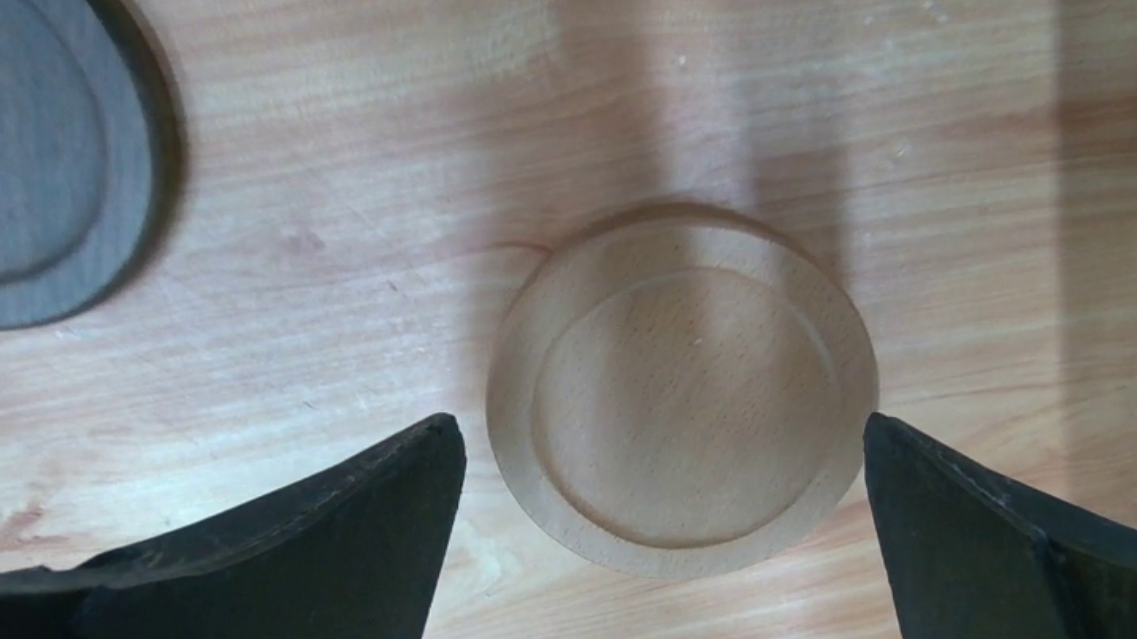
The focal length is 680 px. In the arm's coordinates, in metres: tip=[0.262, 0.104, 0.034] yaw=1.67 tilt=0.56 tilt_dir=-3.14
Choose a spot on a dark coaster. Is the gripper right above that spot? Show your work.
Dark coaster: pixel (86, 107)
Spot straight below the gripper: (638, 413)
Offset right in the picture ≈ -0.109 m
Offset up in the picture ≈ 0.069 m
Picture right, in the arm's axes = (cos(yaw), sin(yaw)) = (cos(1.67), sin(1.67)) = (-0.099, 0.995)
Picture up, in the arm's axes = (-sin(yaw), cos(yaw)) = (-0.995, -0.099)
Move = offset right * picture right + offset up * picture up = -0.109 * (-0.099, 0.995) + 0.069 * (-0.995, -0.099) = (-0.058, -0.115) m
New position = tip + move = (0.262, 0.104) + (-0.058, -0.115) = (0.204, -0.011) m
Length of the move = sqrt((-0.058)^2 + (-0.115)^2) = 0.129 m
Lined up (within 0.02 m)? 0.129 >= 0.02, so no
